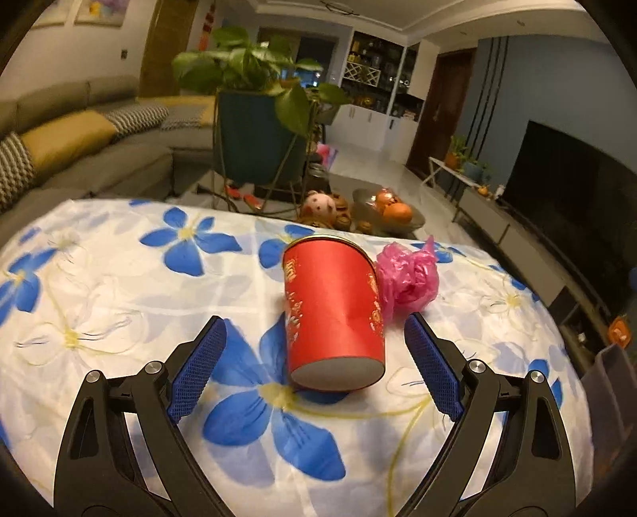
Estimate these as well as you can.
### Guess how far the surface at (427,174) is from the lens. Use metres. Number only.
3.12

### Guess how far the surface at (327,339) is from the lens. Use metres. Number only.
0.11

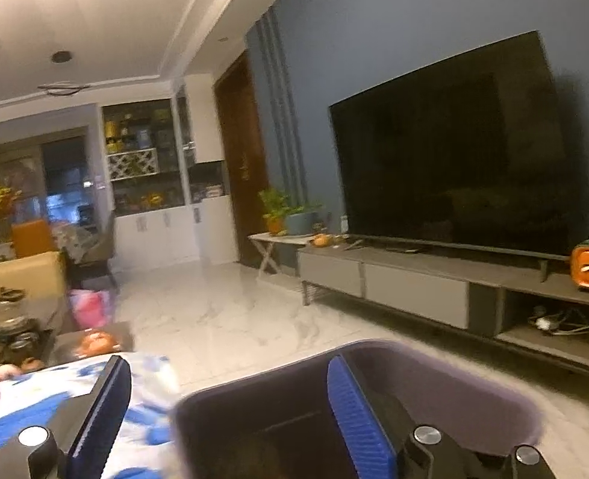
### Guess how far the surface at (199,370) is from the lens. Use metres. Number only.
1.62

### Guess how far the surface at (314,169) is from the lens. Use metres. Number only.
2.80

